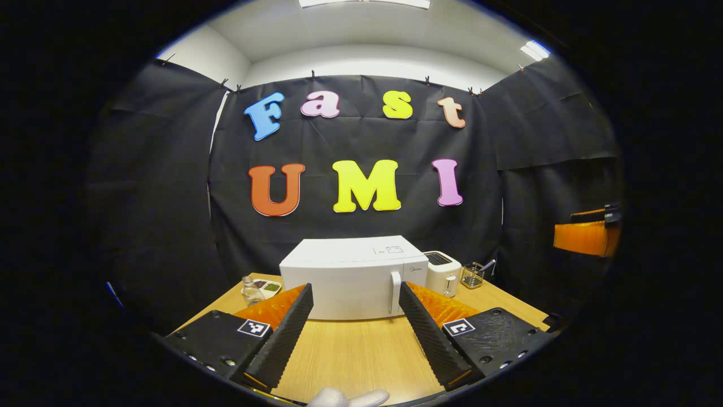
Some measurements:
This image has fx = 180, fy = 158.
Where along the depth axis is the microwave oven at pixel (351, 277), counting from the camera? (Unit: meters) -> Somewhere near 0.404m.
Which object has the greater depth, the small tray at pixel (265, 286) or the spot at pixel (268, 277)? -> the spot at pixel (268, 277)
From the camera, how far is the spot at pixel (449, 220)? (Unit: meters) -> 0.885m, roughly.
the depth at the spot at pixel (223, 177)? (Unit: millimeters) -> Approximately 727mm.
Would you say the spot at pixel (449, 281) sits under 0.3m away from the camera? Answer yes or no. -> no
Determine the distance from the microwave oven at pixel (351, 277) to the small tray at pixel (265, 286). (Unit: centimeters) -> Approximately 44.8cm.
